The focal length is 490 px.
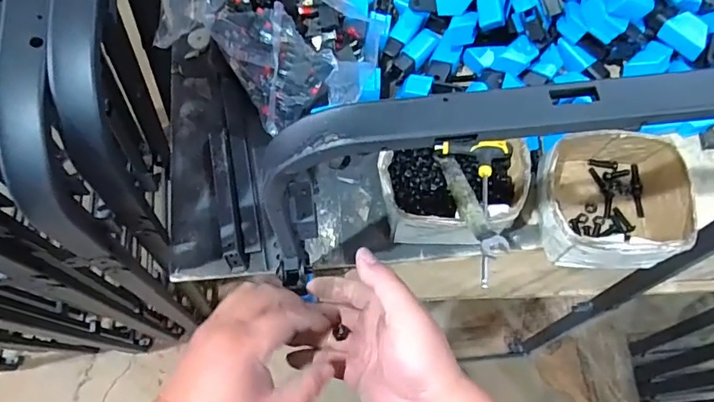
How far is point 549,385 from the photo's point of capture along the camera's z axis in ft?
4.17

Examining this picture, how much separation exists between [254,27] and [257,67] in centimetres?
5.9

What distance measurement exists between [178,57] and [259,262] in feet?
1.02

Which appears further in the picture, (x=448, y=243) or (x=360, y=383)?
(x=448, y=243)

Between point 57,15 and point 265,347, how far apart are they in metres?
0.27

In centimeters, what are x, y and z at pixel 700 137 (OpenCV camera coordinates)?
(44.6, -8.2, 65.2)

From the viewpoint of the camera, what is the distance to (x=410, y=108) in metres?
0.31

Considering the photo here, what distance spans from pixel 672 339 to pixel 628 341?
0.16 metres

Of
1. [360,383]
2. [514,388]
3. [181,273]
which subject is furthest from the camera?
[514,388]

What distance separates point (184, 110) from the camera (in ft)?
2.12

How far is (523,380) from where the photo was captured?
3.957 ft

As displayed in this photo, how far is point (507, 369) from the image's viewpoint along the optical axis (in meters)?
1.21

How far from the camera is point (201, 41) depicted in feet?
2.23

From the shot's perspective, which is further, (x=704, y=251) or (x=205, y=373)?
(x=704, y=251)

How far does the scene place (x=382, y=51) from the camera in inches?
26.05

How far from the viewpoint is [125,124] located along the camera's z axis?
1087 mm

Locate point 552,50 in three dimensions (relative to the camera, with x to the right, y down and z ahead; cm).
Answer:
(26.0, -20.0, 66.6)

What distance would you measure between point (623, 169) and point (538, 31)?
0.21 meters

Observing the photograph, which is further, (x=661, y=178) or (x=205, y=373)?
(x=661, y=178)

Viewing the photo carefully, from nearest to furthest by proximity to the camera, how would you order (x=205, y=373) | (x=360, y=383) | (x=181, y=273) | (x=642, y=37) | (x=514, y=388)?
(x=205, y=373) → (x=360, y=383) → (x=181, y=273) → (x=642, y=37) → (x=514, y=388)

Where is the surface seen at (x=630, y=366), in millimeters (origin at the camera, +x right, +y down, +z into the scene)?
(695, 420, 1266)

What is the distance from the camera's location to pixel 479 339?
4.185 ft

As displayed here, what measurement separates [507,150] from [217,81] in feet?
1.25
